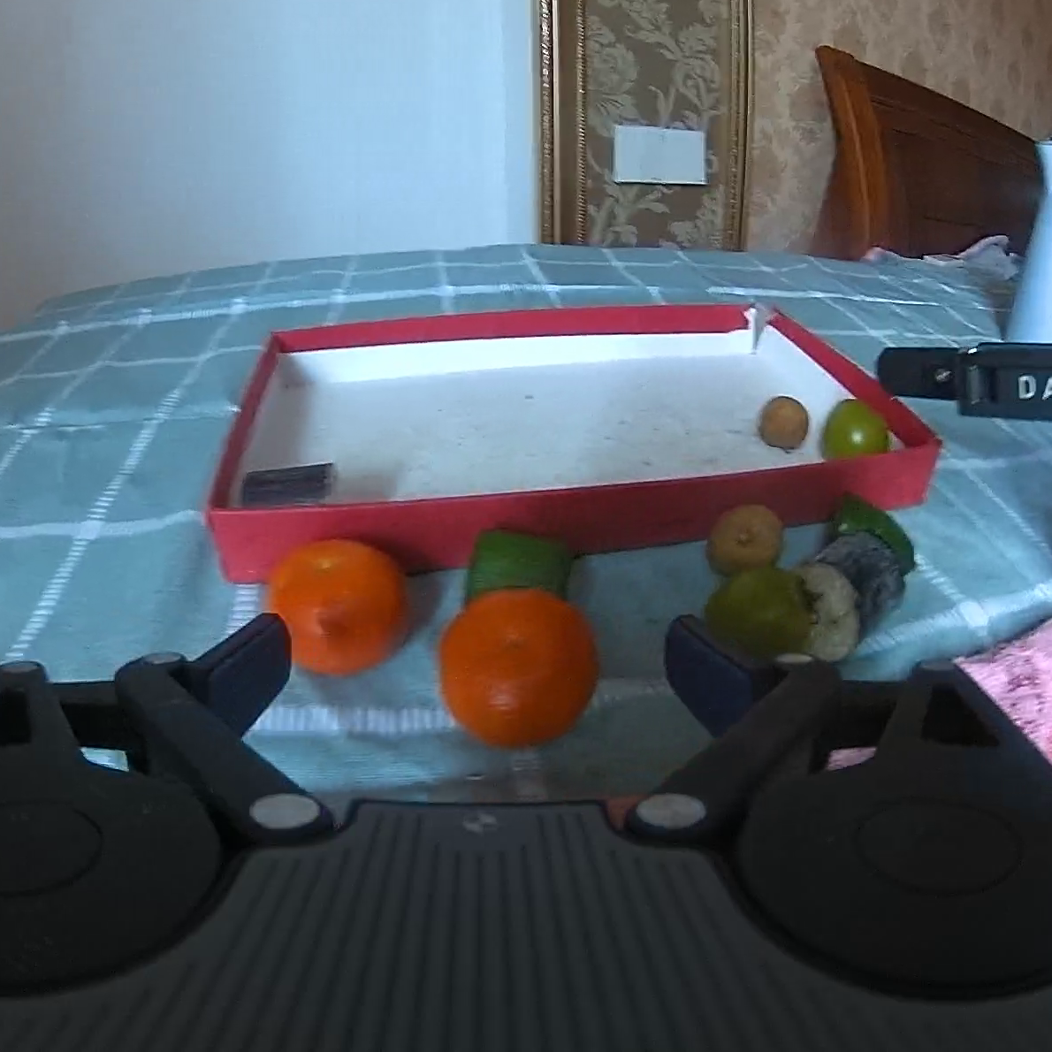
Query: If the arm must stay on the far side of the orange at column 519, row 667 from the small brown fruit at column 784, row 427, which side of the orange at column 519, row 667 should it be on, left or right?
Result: left
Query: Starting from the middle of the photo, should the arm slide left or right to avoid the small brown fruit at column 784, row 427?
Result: left
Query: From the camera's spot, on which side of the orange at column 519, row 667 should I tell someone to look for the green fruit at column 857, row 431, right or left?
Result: right
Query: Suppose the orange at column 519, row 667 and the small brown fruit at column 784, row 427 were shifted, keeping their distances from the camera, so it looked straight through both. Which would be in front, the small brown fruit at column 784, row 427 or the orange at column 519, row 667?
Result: the orange
